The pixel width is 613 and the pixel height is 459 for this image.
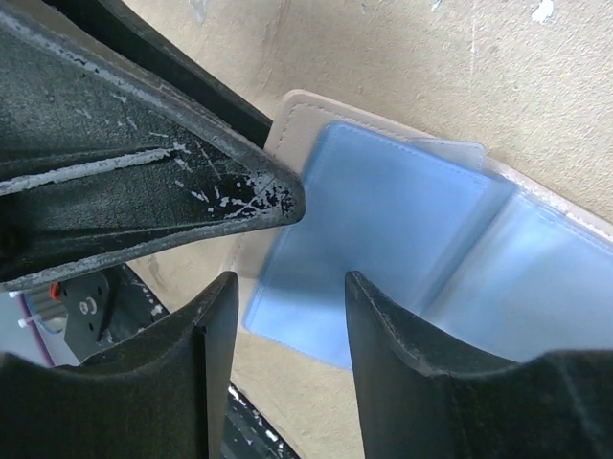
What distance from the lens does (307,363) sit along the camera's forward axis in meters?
0.210

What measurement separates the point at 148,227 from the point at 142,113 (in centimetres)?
2.9

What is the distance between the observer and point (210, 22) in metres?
0.200

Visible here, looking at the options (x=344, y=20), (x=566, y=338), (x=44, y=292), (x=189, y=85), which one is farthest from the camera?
(x=44, y=292)

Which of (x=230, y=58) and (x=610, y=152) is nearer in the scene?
(x=610, y=152)

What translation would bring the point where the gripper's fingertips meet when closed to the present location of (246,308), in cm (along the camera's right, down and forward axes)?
(-1.8, 1.3, 1.4)

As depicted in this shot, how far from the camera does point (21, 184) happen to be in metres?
0.087

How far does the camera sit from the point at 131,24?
4.40 inches

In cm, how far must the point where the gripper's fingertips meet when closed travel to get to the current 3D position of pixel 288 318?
2.1

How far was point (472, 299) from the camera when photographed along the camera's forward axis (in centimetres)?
15.5

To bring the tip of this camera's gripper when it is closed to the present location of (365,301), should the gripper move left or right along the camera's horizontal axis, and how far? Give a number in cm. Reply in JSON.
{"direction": "right", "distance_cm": 2.1}

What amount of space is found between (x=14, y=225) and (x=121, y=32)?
5.8 cm

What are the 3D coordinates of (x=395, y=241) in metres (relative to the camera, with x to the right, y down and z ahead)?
(0.030, 0.004, 0.141)

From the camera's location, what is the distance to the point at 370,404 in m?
0.098

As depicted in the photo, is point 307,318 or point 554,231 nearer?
point 554,231

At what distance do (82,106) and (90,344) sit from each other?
0.956ft

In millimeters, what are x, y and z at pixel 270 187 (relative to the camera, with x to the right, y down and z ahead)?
(-9, -10, 103)

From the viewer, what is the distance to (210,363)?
9.6 cm

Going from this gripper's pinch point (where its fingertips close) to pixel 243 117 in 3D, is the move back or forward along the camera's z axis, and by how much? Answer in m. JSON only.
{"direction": "back", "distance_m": 0.024}

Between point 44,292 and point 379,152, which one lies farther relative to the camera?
point 44,292

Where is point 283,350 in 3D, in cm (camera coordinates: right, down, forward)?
(-1.3, 6.4, 21.9)

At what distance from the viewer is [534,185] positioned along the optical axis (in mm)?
137

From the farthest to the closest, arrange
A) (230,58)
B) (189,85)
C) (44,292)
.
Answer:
(44,292) → (230,58) → (189,85)

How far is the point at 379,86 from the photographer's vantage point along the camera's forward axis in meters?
0.159

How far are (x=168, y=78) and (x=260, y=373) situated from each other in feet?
0.556

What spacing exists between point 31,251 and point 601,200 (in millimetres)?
160

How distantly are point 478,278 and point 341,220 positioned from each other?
57 millimetres
